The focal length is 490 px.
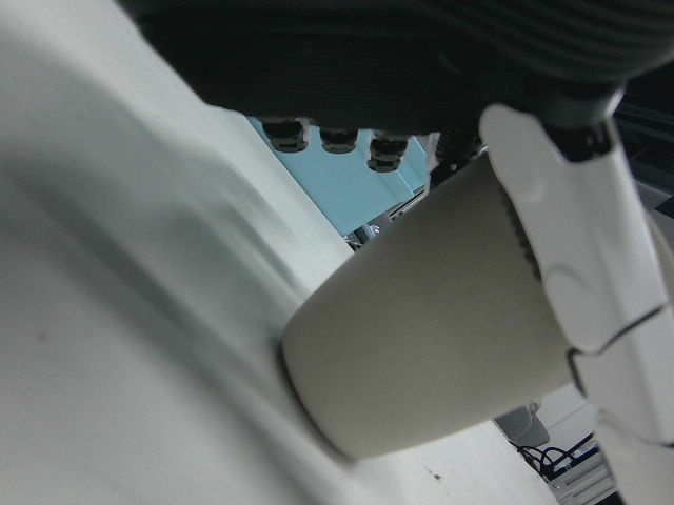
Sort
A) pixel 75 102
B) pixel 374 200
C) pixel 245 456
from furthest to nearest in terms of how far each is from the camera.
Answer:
pixel 374 200 > pixel 75 102 > pixel 245 456

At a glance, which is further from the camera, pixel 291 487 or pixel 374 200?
pixel 374 200

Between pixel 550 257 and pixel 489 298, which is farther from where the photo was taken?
pixel 489 298

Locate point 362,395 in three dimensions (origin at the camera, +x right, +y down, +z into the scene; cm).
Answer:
(0.7, 4.0, 13.3)

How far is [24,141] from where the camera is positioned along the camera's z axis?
113 millimetres

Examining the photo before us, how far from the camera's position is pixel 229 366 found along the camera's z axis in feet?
0.42

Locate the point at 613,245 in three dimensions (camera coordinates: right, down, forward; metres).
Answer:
(0.041, -0.001, 0.073)

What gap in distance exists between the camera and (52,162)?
0.385 feet

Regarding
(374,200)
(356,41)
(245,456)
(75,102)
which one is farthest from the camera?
(374,200)

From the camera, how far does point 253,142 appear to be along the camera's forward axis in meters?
0.41

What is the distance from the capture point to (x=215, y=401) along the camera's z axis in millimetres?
114

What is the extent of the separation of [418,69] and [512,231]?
46mm

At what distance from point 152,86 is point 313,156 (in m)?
0.25

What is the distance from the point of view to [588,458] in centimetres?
75.6

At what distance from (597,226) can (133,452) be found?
0.273 ft

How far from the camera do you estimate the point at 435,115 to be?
0.09 m

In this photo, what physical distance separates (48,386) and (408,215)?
9.0 centimetres

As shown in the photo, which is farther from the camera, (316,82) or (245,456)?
(245,456)

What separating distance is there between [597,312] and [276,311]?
0.13 meters

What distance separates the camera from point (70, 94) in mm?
151

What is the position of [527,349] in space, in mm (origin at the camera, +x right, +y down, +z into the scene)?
(44, 23, 113)

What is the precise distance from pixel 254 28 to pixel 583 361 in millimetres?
77

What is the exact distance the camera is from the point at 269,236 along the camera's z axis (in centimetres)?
25.3
